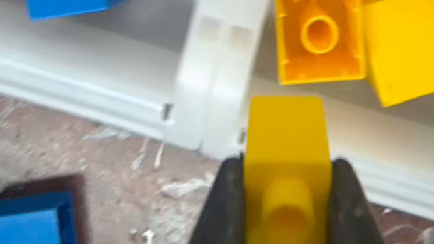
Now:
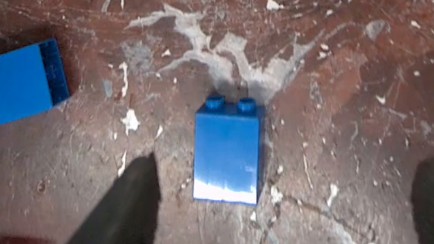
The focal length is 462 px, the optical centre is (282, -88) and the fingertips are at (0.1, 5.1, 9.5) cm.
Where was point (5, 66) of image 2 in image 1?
[10, 231]
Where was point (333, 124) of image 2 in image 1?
out of view
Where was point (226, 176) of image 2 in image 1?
out of view
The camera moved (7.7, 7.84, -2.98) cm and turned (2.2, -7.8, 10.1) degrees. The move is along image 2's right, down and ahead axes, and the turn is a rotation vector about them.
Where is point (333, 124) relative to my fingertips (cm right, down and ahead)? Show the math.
In image 1: out of view, so can't triangulate
Estimated depth ≈ 22.8 cm
Right of the camera ≈ 2.5 cm
Down from the camera ≈ 9.8 cm
Offset = (right, down, depth) - fingertips = (2.5, 9.8, 22.8) - (0.1, 5.1, 9.5) = (2.4, 4.7, 13.3) cm
Between the fingers? no
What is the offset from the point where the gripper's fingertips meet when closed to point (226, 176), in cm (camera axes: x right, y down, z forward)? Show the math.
In image 1: out of view, so can't triangulate
Estimated depth ≈ 21.8 cm
Right of the camera ≈ -2.6 cm
Down from the camera ≈ 11.6 cm
Offset = (right, down, depth) - fingertips = (-2.6, 11.6, 21.8) - (0.1, 5.1, 9.5) = (-2.7, 6.5, 12.3) cm
Between the fingers? no
